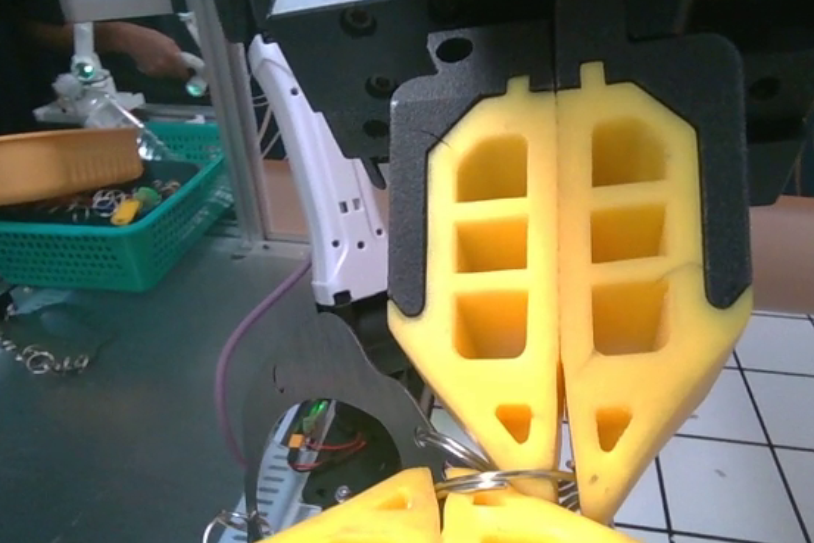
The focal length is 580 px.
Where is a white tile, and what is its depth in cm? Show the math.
Position in the image: (724, 487)
Opposite edges: (665, 483), (788, 497)
Span in pixels = sqrt((788 - 665)**2 + (497 - 483)**2) = 124 px
Physical span ~ 9.5 cm
Distance = focal length * physical span / span in pixels = 580 * 9.5 / 124 = 44.4 cm
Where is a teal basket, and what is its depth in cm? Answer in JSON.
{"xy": [128, 258], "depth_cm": 64.6}
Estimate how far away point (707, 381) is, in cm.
8.0
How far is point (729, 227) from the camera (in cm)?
7.8
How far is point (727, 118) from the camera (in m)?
0.081
